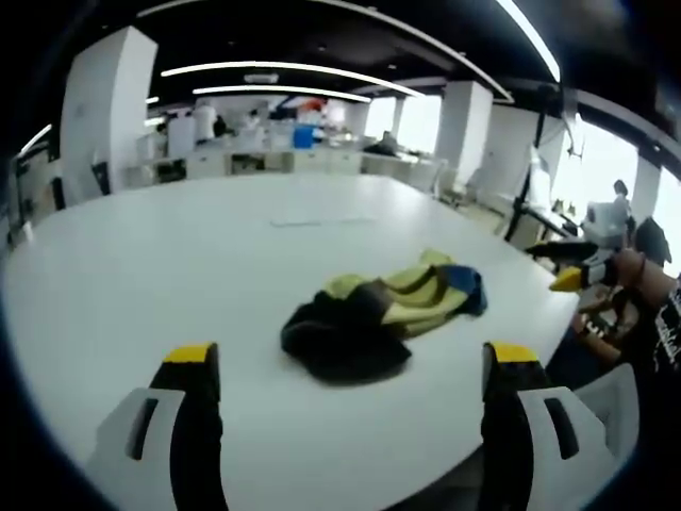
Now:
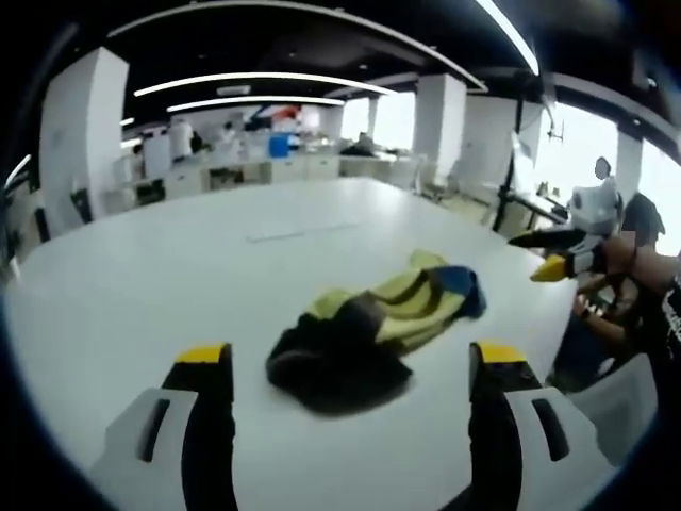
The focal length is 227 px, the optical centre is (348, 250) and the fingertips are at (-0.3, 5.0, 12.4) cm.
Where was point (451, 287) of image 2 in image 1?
[456, 285]
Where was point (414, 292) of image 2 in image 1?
[421, 284]
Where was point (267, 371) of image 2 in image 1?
[282, 339]
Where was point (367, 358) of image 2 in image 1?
[373, 338]
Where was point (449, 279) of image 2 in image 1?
[455, 277]
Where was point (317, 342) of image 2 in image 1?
[330, 317]
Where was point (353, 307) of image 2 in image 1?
[365, 291]
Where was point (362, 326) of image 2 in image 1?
[371, 308]
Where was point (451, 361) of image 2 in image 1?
[451, 350]
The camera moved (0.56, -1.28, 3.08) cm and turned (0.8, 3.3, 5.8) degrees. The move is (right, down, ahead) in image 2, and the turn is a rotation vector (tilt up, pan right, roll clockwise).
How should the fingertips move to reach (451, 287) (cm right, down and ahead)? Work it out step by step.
In image 1: (456, 285)
Lens distortion: too large to triangulate
Estimated depth ≈ 32.8 cm
Right of the camera ≈ 16.2 cm
Down from the camera ≈ 5.9 cm
From the fingertips = (right, down, depth) − fingertips = (16.2, 5.9, 32.8) − (-0.3, 5.0, 12.4) = (16.5, 0.9, 20.4) cm
Between the fingers? no
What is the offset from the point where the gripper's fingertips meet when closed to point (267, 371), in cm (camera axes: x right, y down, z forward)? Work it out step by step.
In image 1: (282, 339)
Lens distortion: too large to triangulate
Estimated depth ≈ 20.0 cm
Right of the camera ≈ -8.4 cm
Down from the camera ≈ 12.4 cm
From the fingertips = (right, down, depth) − fingertips = (-8.4, 12.4, 20.0) − (-0.3, 5.0, 12.4) = (-8.1, 7.4, 7.6) cm
Between the fingers? no
